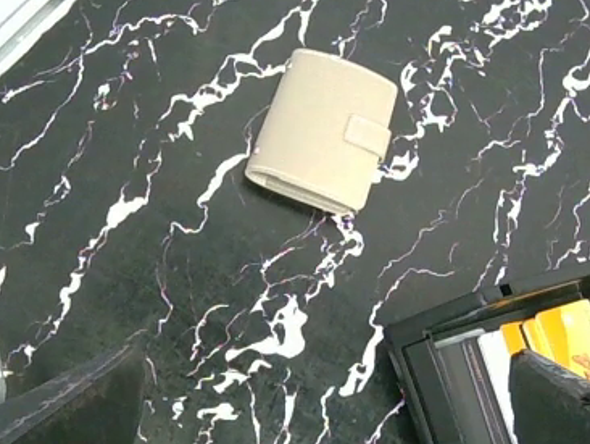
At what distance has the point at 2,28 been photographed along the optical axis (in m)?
0.423

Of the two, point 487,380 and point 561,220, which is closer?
point 487,380

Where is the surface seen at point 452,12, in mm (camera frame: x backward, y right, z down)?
(-517, 128, -169)

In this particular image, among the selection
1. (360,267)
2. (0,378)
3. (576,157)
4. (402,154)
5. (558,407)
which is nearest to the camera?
(558,407)

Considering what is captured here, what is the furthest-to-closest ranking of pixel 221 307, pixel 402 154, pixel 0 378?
pixel 402 154
pixel 221 307
pixel 0 378

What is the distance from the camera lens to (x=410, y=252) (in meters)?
0.429

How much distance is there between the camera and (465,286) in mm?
428

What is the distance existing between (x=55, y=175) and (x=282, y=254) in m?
0.147

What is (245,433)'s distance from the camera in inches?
14.23

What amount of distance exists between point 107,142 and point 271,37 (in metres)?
0.143

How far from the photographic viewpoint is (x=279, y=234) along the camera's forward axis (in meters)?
0.412

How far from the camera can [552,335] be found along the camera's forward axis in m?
0.414

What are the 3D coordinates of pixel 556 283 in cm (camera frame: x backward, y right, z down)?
(-35.1, 15.0, 3.5)

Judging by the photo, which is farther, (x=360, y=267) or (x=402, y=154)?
(x=402, y=154)

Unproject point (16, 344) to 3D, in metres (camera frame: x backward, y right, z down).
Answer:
(-0.353, -0.155, 0.069)

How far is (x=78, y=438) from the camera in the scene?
110mm

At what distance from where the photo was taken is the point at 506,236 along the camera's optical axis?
451 mm

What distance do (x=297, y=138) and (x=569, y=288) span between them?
0.203 meters

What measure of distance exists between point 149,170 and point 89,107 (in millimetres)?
56

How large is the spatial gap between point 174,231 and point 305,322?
0.099m

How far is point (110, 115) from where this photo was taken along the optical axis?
41.7cm

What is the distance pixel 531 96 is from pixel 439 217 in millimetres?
144

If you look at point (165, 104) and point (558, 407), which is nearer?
point (558, 407)
